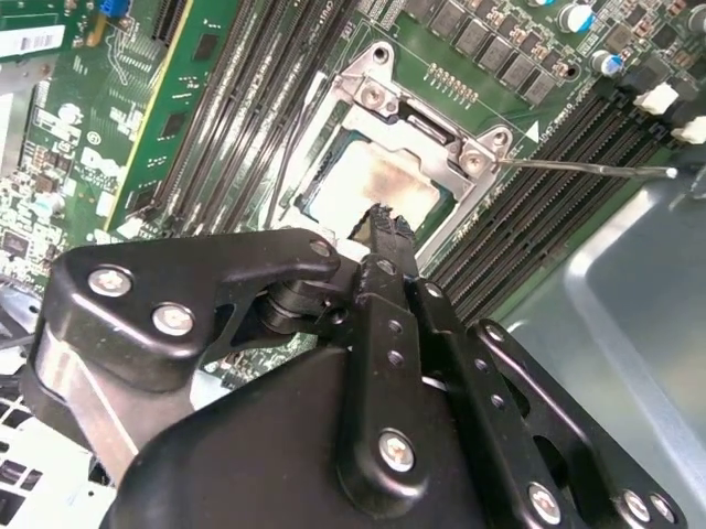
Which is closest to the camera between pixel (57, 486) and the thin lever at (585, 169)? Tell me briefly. the thin lever at (585, 169)
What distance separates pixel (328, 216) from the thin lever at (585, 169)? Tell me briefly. Close to 97 millimetres.
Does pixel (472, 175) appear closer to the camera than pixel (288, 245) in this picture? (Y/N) N.
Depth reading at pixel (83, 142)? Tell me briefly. Maybe 179 millimetres.
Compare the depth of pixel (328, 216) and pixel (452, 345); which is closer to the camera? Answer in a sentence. The closer one is pixel (452, 345).
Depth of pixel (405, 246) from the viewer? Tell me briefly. Approximately 150 millimetres.
